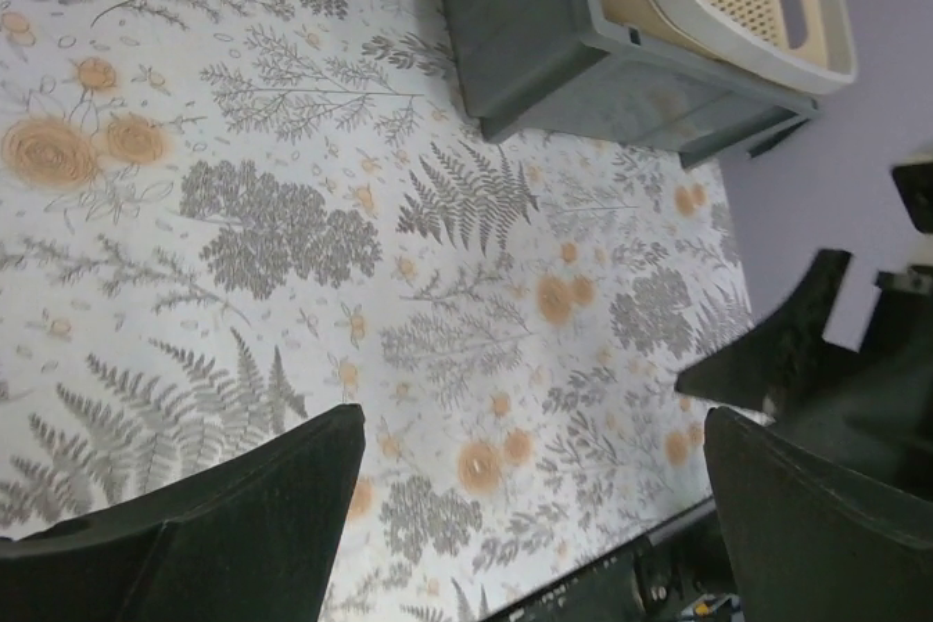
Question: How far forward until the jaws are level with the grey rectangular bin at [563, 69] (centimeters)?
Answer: 35.1 centimeters

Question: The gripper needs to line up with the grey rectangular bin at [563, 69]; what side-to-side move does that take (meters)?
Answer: right: 0.016 meters

